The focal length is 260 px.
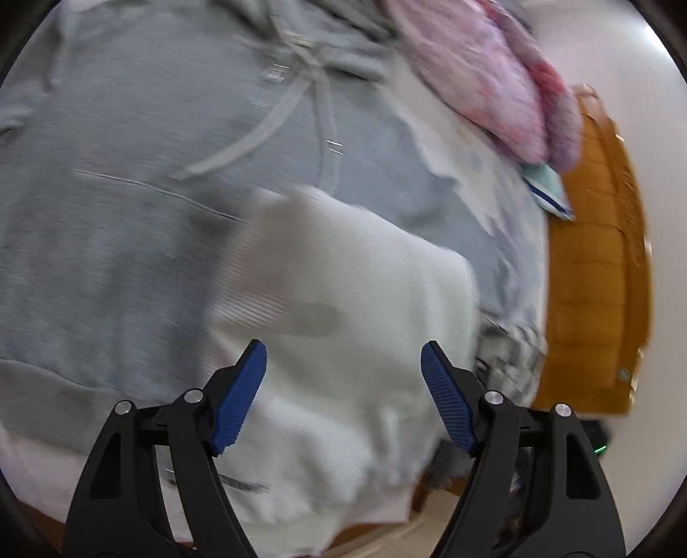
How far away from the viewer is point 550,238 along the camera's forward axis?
0.875 metres

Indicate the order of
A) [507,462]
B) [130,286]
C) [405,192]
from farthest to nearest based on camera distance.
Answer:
[405,192], [130,286], [507,462]

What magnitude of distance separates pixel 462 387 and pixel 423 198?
0.282 m

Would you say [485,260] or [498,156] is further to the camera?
[498,156]

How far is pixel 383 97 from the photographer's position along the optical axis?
0.281 meters

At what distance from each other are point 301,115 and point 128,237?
0.573 feet

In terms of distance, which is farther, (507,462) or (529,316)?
(529,316)

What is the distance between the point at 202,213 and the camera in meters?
0.163

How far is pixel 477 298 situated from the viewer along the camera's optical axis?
0.419 m

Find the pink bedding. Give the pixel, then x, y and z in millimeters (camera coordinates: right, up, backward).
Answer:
(485, 73), at (261, 374, -323)

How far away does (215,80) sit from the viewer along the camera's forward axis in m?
0.151

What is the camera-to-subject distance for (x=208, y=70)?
0.478 ft

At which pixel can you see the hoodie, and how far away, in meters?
[129,215], 0.130 meters

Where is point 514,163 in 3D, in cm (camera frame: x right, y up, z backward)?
(52.8, 35.0, -63.6)

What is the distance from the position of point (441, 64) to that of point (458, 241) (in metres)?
0.307

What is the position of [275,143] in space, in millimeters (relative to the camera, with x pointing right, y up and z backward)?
(-56, 110, -192)

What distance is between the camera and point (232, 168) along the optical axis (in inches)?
6.80

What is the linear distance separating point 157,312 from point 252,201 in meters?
0.106

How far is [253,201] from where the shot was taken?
0.181 meters
